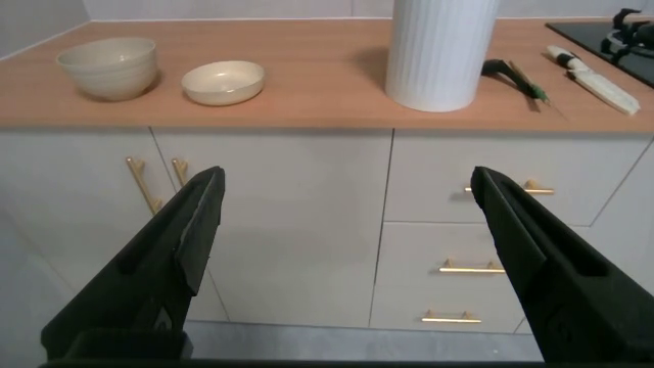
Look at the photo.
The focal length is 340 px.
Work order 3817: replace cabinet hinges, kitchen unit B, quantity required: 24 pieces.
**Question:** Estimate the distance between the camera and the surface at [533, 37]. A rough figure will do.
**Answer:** about 74cm

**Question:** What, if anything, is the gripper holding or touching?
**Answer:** The gripper is not holding or touching anything.

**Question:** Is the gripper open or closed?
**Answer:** The gripper is open.

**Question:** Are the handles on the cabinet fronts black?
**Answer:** No, they are not.

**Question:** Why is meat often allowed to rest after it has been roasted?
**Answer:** Resting helps the meat retain its juices when it is carved.

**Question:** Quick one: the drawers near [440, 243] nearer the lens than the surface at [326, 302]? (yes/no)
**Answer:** yes

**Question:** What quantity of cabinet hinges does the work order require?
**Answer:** 24 pieces.

